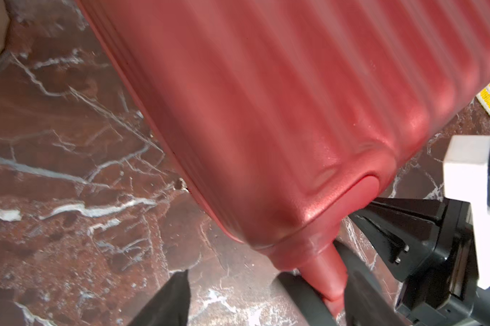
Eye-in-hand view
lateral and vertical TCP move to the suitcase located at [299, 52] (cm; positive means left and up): (-2, 7)
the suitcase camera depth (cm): 13
